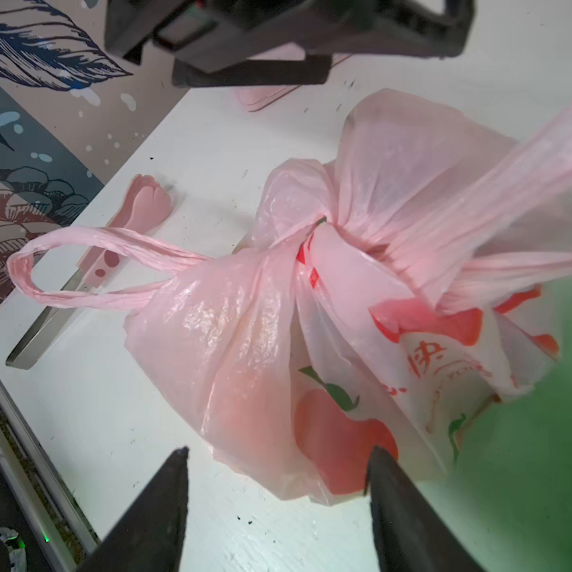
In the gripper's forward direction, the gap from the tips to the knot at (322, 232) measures 6.5 centimetres.
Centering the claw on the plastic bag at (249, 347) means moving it 1.2 centimetres left and 0.0 centimetres up.
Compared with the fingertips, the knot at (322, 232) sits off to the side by 2.0 centimetres right.
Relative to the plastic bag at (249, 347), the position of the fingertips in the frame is lower.
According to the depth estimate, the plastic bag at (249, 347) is 14.0 centimetres from the camera.
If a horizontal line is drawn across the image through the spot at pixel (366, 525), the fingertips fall above it.
